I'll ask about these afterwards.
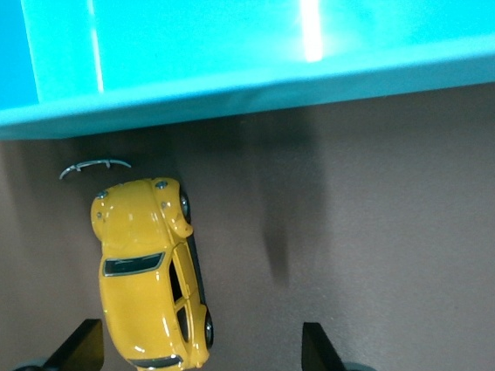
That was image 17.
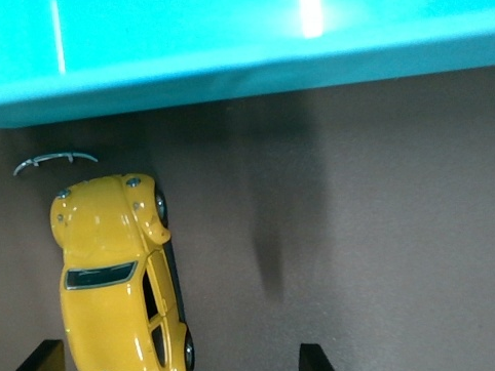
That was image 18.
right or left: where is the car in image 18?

left

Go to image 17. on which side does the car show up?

left

